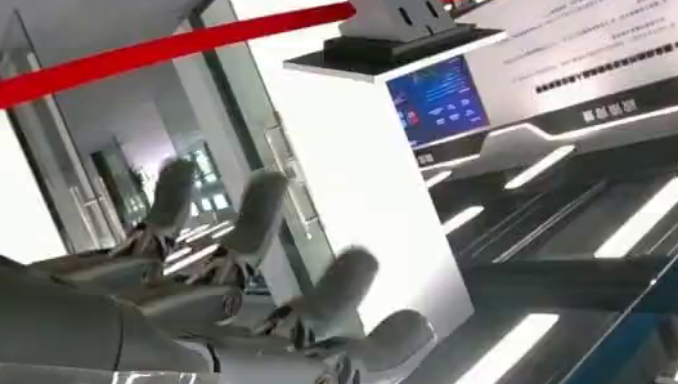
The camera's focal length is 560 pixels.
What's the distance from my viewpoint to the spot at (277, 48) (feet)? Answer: 11 feet.
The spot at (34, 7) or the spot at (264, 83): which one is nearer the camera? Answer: The spot at (34, 7).
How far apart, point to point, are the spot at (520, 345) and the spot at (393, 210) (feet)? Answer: 4 feet.
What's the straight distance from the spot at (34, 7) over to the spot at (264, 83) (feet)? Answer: 4 feet.
